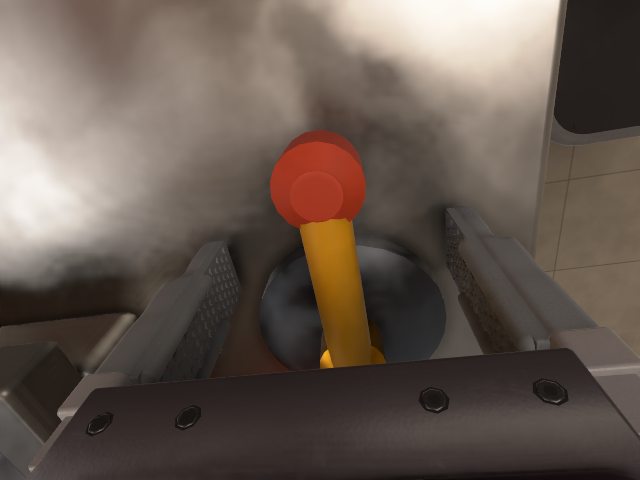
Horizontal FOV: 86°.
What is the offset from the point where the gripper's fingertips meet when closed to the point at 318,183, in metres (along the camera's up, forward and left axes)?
(0.022, -0.053, 0.007)

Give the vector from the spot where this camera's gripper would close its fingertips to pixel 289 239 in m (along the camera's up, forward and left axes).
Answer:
(0.006, 0.006, 0.021)

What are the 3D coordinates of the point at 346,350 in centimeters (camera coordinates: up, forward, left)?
(-4.2, 13.1, -1.0)

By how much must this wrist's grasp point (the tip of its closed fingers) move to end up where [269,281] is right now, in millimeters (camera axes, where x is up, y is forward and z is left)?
(-14, 8, 31)

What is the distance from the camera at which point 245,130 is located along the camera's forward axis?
13.7 centimetres

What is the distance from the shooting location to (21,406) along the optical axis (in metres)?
0.117

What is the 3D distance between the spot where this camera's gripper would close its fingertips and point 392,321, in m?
0.041

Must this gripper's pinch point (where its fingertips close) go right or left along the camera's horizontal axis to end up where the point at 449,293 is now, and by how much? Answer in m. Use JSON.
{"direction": "right", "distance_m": 0.057}

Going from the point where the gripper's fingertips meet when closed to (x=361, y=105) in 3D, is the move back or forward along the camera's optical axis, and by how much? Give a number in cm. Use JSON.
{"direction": "back", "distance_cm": 2.3}

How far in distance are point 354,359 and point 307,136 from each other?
0.085m

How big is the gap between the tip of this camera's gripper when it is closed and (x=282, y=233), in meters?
0.026

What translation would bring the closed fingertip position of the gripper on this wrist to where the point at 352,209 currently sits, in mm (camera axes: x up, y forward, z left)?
(15, -46, -3)

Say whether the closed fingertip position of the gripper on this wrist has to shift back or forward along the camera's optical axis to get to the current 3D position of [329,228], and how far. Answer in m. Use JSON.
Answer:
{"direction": "back", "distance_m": 0.046}

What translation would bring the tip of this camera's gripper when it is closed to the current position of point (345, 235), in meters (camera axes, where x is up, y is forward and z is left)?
(0.007, -0.042, -0.001)

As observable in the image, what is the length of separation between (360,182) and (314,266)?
3.2cm

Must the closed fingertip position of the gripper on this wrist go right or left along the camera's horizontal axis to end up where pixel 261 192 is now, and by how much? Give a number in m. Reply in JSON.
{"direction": "left", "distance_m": 0.032}

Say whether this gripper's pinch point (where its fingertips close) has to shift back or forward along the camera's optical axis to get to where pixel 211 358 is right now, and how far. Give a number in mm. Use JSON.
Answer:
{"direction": "back", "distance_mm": 31}

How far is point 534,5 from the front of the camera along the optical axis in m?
0.113

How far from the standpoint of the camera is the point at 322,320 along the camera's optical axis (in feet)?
0.426

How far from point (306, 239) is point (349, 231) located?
0.014 meters
